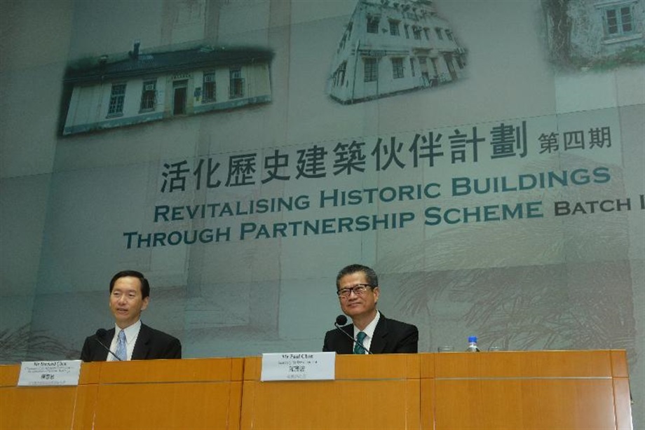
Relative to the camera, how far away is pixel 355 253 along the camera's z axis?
4.48 meters

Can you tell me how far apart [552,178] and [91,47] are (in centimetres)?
315

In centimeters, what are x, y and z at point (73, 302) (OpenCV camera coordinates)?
(-145, 51, 494)

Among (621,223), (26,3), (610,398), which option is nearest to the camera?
(610,398)

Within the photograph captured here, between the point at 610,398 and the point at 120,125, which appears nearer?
the point at 610,398

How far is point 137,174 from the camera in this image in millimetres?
5133

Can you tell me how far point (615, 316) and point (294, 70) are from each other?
7.58 feet

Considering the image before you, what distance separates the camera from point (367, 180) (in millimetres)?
4574

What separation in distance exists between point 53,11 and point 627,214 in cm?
402

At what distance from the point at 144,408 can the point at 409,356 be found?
890 millimetres

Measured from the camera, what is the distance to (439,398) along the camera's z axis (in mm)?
2436

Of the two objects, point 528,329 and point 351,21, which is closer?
point 528,329

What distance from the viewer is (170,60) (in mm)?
5324

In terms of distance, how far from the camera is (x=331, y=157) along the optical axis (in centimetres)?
470

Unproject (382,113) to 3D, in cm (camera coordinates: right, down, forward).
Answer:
(33, -56, 469)

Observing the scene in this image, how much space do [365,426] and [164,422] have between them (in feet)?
2.19

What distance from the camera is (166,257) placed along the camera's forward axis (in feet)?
15.9

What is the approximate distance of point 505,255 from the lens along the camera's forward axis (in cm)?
416

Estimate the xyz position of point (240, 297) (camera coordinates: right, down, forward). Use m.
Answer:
(-0.45, 0.45, 4.63)

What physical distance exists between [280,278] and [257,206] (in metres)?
0.46

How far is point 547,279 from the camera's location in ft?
13.3

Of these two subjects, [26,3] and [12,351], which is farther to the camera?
[26,3]

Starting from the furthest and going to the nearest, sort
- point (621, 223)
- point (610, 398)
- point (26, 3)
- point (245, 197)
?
point (26, 3)
point (245, 197)
point (621, 223)
point (610, 398)
